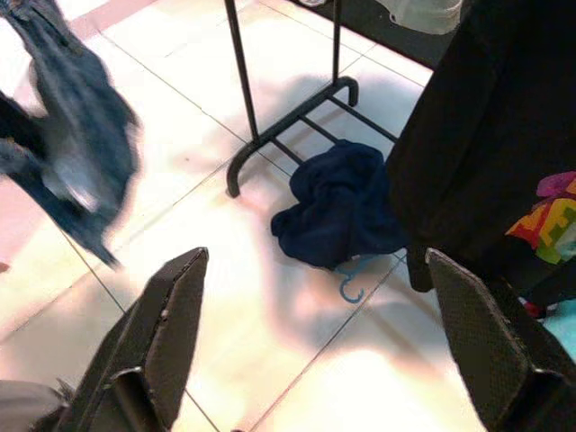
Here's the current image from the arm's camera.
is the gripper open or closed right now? it's open
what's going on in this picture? a gripper is pointed at a crumpled dark blue cloth with a hanger poking out of it, lying by the base of a black metal rack, with other clothes at the sides.
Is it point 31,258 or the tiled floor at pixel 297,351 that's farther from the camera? point 31,258
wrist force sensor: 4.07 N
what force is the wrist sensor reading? the wrist force sensor reads 4.07 N.
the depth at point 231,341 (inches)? 29.8 inches
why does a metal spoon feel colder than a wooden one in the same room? metal conducts heat away from your hand faster than wood does, so it feels colder.
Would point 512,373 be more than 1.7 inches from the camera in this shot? yes
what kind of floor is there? it's a floor of shiny, light-coloured tiles.
